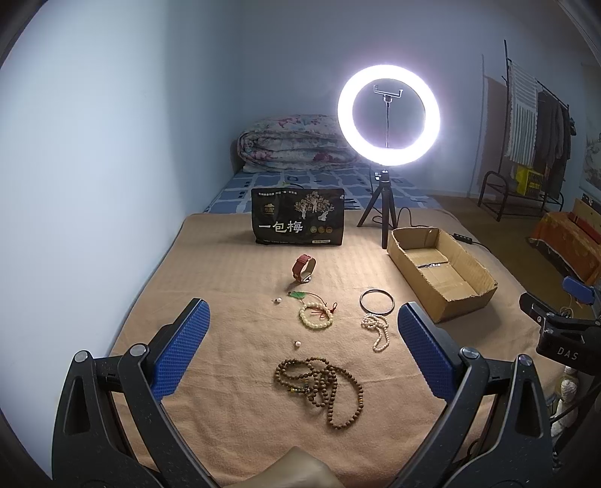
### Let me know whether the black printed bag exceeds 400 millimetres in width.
No.

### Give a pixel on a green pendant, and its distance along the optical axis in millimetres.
299,295, 448 millimetres

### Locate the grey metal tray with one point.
I can't spot any grey metal tray.

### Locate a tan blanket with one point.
233,285

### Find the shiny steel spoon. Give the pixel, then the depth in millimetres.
I don't see a shiny steel spoon.

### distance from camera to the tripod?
488 millimetres, roughly.

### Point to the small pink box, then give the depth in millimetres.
I can't see the small pink box here.

